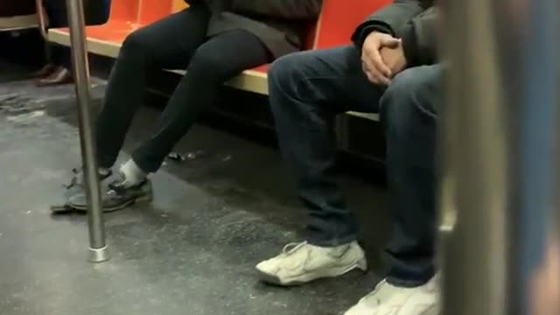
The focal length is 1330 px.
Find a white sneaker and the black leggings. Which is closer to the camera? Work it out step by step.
White sneaker: at (311, 263), depth ~ 315.0 cm
Black leggings: at (190, 90), depth ~ 369.8 cm
Depths: 315.0 < 369.8
Closer to the camera: white sneaker
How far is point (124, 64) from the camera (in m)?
3.83
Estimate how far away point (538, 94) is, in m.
1.50
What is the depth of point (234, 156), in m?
4.48
